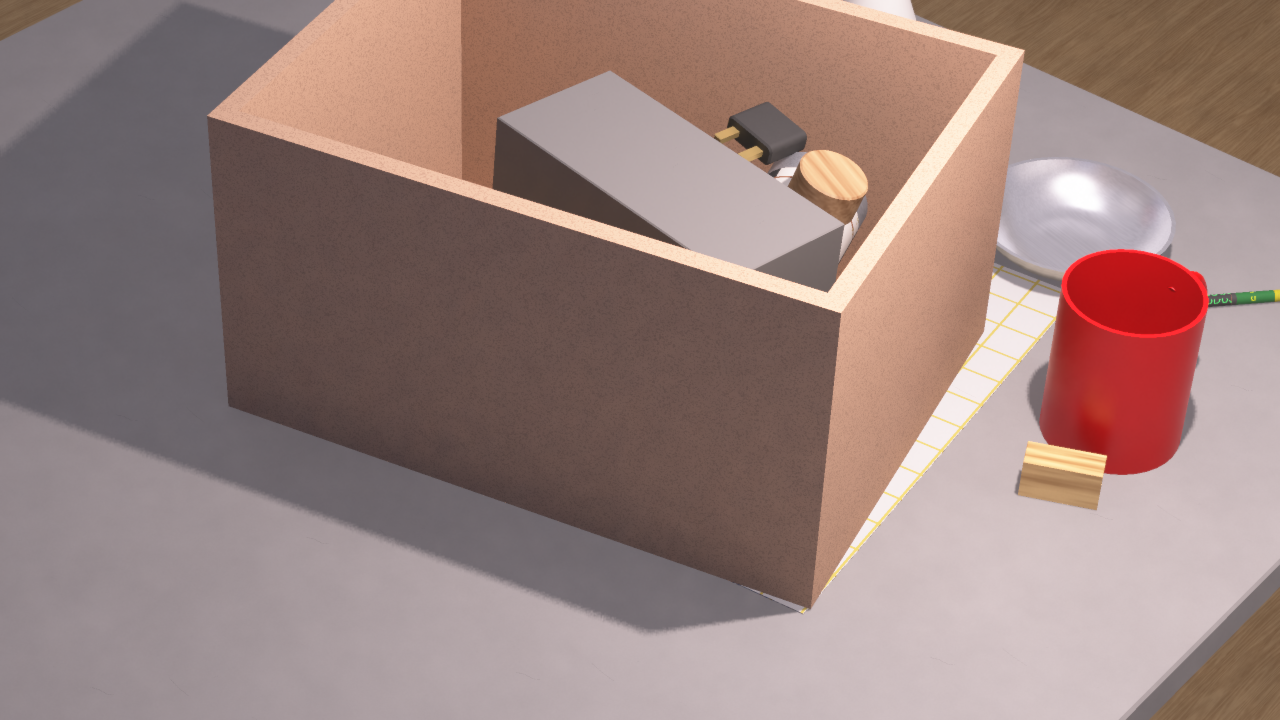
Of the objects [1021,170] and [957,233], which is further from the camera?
[1021,170]

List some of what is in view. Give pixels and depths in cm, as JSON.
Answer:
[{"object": "cylinder", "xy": [830, 183], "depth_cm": 167.6}, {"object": "mug", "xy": [1120, 371], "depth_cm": 168.0}]

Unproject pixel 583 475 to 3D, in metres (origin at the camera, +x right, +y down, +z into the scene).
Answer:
(-0.034, 0.069, 1.644)

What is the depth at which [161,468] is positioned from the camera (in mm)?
1702

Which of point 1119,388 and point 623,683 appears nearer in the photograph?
point 623,683

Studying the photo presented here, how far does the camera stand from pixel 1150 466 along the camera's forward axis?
5.683ft

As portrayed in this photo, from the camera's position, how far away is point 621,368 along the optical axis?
1.581 meters

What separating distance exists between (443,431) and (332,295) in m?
0.107

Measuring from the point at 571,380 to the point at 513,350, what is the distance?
0.127 ft

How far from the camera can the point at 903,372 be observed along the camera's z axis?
1.661m

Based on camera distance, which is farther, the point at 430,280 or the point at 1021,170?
the point at 1021,170

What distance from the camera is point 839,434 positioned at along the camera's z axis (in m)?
1.562

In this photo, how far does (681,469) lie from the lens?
1.606 m

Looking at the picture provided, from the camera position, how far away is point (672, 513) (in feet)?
5.346

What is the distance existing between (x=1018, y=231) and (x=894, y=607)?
0.393 metres

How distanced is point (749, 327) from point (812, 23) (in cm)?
29.9

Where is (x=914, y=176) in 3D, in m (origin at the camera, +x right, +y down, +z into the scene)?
(0.158, -0.106, 1.590)

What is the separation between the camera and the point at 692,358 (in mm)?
1553
